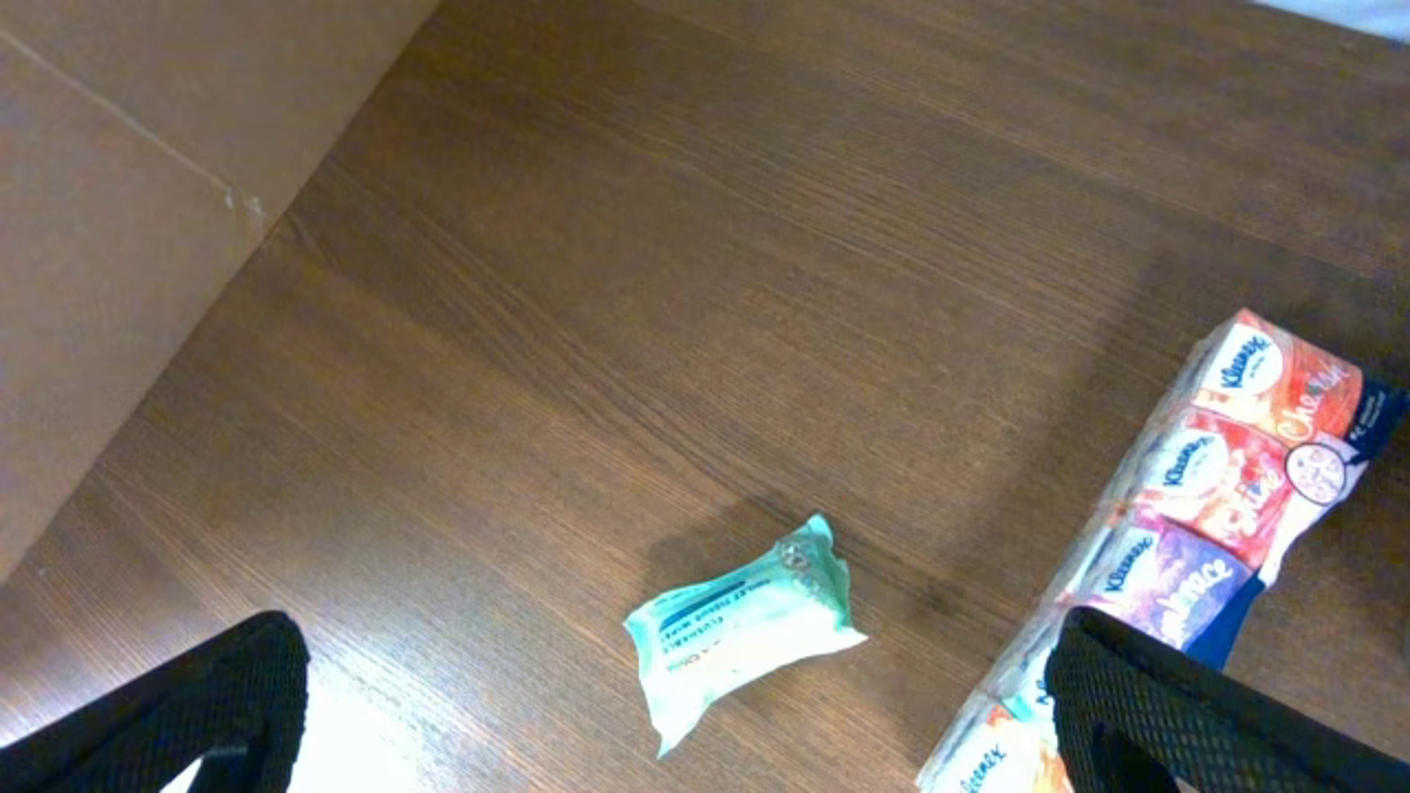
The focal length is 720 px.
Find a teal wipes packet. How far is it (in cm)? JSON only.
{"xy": [732, 626], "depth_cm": 33.7}
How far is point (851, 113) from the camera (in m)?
0.457
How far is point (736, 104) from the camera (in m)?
0.476
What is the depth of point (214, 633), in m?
0.434
